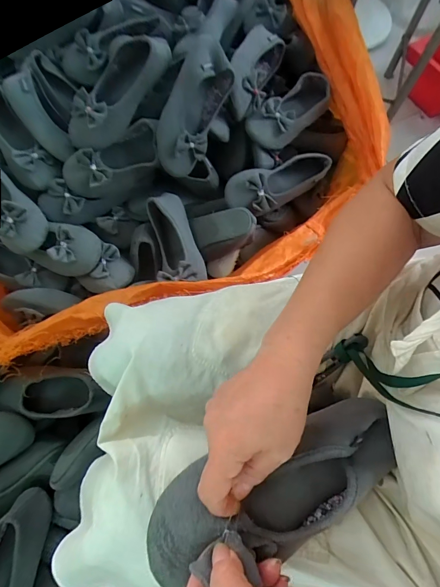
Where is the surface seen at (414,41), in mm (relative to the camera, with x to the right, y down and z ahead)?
(645, -836, 1126)

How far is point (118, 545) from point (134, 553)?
0.02 meters

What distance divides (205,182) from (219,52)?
0.24 m

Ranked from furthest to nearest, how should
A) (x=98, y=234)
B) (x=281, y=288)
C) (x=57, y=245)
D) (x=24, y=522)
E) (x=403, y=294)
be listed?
(x=98, y=234)
(x=57, y=245)
(x=24, y=522)
(x=281, y=288)
(x=403, y=294)

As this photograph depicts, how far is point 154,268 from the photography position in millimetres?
686

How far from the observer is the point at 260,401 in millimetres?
247

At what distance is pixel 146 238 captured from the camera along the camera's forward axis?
677mm

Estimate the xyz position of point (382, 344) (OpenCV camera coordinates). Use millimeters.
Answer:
(169, 53, 353)

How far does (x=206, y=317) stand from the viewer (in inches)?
14.72

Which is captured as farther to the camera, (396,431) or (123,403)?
(123,403)

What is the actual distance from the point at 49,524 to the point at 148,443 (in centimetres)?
37.8

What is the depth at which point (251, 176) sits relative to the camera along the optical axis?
26.70 inches

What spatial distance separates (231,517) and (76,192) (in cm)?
65.0

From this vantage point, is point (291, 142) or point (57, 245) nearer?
point (57, 245)

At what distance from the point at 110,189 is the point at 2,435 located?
50.3 cm

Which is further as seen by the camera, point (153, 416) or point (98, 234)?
point (98, 234)

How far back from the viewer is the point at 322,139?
820 millimetres

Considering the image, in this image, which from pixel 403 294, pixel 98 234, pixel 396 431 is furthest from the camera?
pixel 98 234

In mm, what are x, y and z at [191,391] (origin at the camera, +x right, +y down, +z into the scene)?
(-31, 108, 375)

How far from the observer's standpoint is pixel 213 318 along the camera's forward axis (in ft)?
1.22

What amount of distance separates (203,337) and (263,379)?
0.12 metres

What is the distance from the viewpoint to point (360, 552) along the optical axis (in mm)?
296

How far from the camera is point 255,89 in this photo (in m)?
0.74
